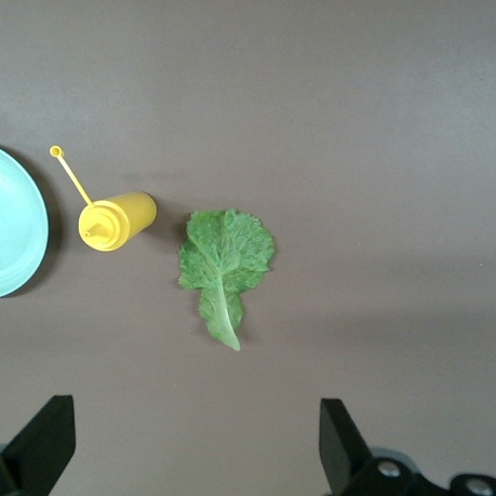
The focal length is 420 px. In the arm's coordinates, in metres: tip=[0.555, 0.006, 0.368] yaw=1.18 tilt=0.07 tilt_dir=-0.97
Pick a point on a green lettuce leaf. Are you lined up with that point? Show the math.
Green lettuce leaf: at (227, 253)
Going straight down, the gripper lands at: (227, 254)
Gap right in the image ≈ 0.000 m
Gap up in the image ≈ 0.001 m
Image right, in the arm's axes = (cos(yaw), sin(yaw)) = (cos(1.18), sin(1.18)) = (0.381, 0.925)
Image up, in the arm's axes = (-sin(yaw), cos(yaw)) = (-0.925, 0.381)
Move = gap right · image right + gap up · image up = 0.000 · (0.381, 0.925) + 0.001 · (-0.925, 0.381) = (-0.001, 0.000) m
New position = tip + move = (0.555, 0.006) + (-0.001, 0.000) = (0.554, 0.006) m
Length of the move = √((-0.001)² + 0.000²) = 0.001 m
Lined up (within 0.02 m)? 0.001 < 0.02, so yes
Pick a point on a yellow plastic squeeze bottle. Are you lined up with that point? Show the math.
Yellow plastic squeeze bottle: at (111, 220)
Going straight down, the gripper lands at: (227, 254)
Gap right in the image ≈ -0.098 m
Gap up in the image ≈ 0.054 m
Image right, in the arm's axes = (cos(yaw), sin(yaw)) = (cos(1.18), sin(1.18)) = (0.381, 0.925)
Image up, in the arm's axes = (-sin(yaw), cos(yaw)) = (-0.925, 0.381)
Move = gap right · image right + gap up · image up = -0.098 · (0.381, 0.925) + 0.054 · (-0.925, 0.381) = (-0.087, -0.070) m
New position = tip + move = (0.555, 0.006) + (-0.087, -0.070) = (0.468, -0.064) m
Length of the move = √((-0.087)² + (-0.070)²) = 0.112 m
Lined up (within 0.02 m)? 0.112 ≥ 0.02, so no
